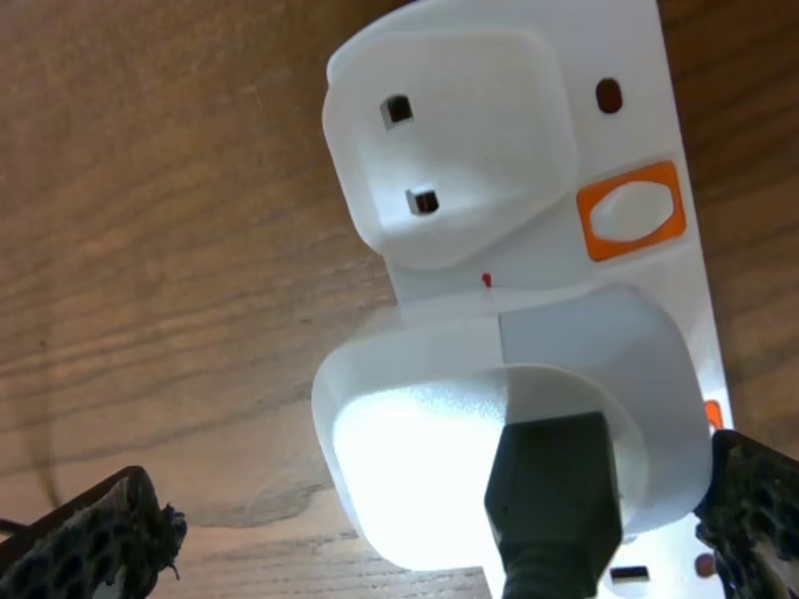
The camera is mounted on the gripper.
fingertip-to-black plug lateral offset (centimeters) = right by 1.8
the black plug z distance from camera (centimeters) = 6.8
